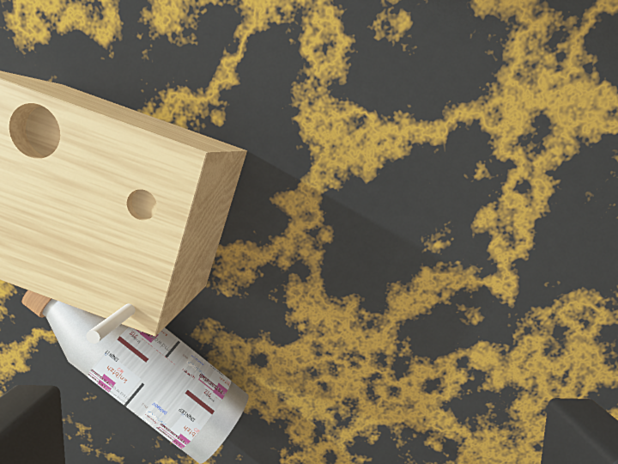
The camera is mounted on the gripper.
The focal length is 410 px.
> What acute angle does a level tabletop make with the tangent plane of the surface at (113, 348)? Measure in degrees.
31°
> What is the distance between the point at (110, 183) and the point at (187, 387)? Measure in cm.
13 cm
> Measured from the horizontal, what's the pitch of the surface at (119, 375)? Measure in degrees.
8°
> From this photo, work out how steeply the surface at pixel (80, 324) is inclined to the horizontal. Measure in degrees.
34°
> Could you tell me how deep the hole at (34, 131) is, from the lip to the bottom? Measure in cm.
1 cm
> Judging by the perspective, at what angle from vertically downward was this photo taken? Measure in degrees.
13°
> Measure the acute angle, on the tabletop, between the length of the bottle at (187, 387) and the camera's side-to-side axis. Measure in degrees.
40°
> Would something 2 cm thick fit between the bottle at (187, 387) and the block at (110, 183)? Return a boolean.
false
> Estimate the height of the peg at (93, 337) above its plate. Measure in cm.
3 cm
